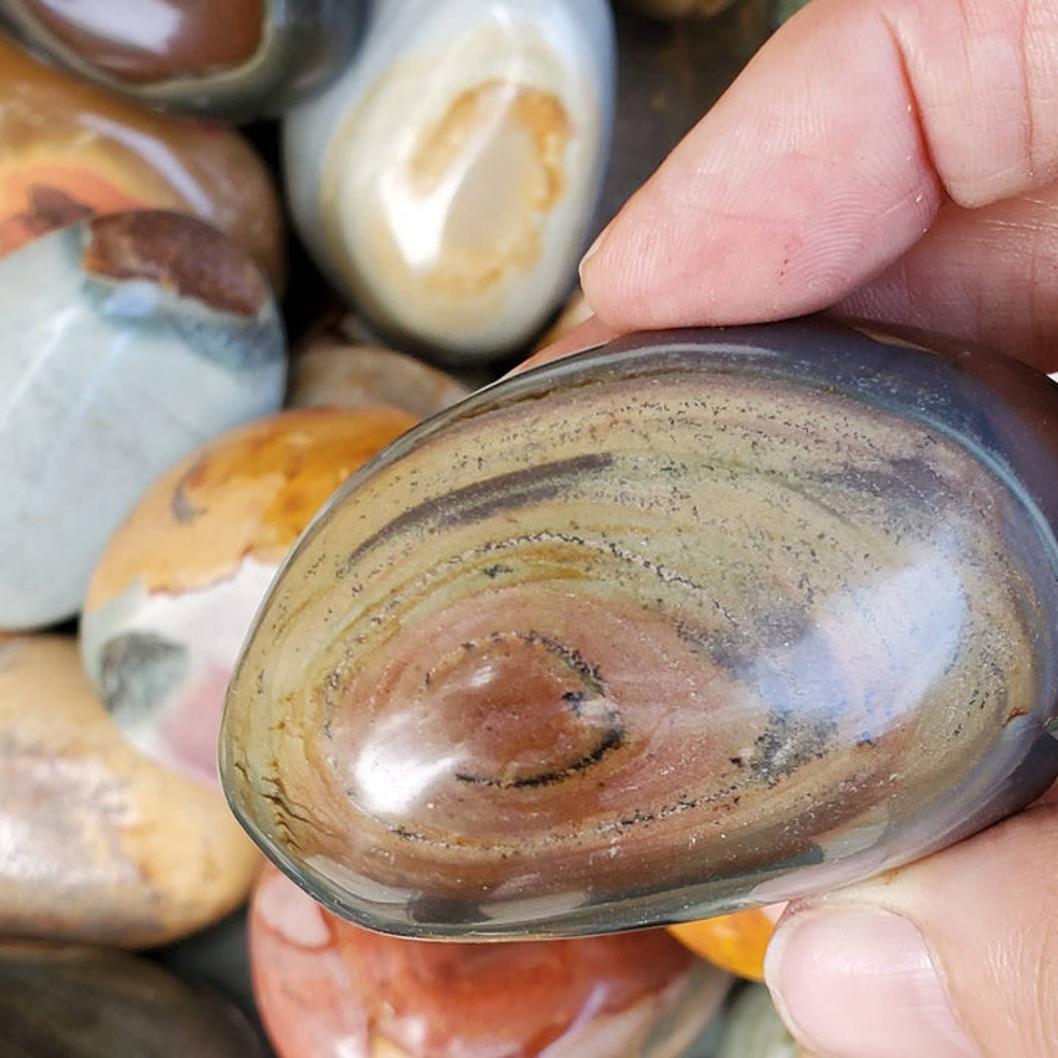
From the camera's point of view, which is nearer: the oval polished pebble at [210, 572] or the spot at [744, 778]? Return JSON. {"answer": "spot at [744, 778]"}
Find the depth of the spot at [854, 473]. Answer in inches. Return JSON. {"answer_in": 5.2}
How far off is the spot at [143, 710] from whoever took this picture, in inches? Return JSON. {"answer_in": 7.3}
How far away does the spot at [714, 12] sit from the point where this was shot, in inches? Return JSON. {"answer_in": 8.8}
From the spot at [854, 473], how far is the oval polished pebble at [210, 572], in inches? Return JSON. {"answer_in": 2.9}
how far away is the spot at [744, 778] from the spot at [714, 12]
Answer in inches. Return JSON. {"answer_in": 4.9}
